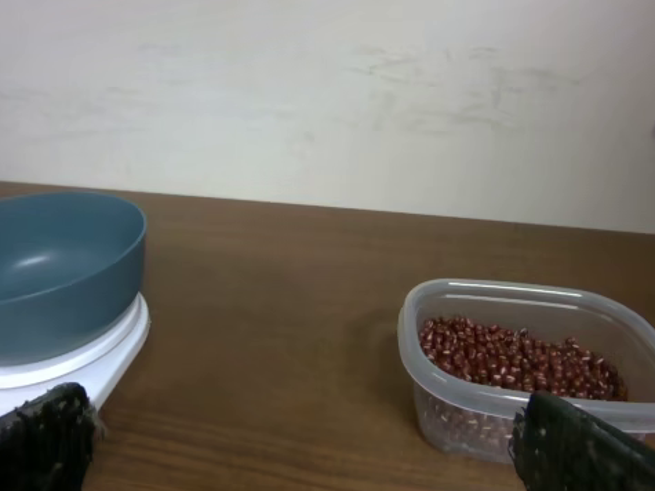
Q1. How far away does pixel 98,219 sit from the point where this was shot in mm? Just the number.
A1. 379

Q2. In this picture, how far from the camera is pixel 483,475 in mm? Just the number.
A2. 279

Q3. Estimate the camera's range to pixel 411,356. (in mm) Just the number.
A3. 267

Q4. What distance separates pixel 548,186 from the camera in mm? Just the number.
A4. 593

